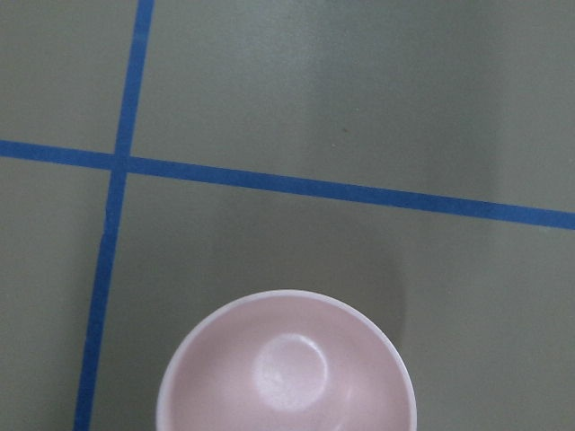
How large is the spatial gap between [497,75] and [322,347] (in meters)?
0.172

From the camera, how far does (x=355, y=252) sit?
0.222 metres

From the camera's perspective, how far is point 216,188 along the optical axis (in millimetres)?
222

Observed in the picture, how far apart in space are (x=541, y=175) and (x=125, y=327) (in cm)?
24.0

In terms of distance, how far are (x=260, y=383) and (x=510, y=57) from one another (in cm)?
21.9

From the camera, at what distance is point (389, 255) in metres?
0.222

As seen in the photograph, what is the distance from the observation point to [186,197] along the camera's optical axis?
222 millimetres

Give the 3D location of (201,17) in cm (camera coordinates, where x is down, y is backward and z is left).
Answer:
(-10.6, -22.2, 4.6)

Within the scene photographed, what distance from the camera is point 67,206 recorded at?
22.3cm

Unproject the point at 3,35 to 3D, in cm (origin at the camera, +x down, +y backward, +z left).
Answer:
(-9.6, -22.0, 15.2)

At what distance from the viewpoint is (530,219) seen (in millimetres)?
223

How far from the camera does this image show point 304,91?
0.732 feet

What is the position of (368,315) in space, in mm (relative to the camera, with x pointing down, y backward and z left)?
(55, -224, -44)

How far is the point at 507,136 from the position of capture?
223 mm

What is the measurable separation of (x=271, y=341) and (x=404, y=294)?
75 millimetres

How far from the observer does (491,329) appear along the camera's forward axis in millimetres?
223

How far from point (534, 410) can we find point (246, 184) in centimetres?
19.9

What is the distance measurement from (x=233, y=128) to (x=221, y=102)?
0.050ft
